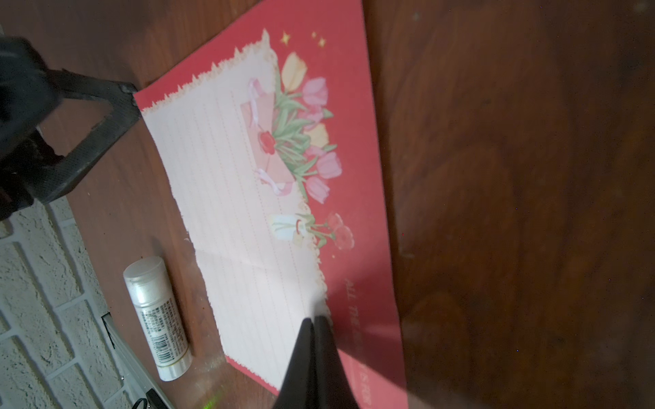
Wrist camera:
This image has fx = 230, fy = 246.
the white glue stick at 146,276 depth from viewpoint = 0.17 m
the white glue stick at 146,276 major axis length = 0.10 m
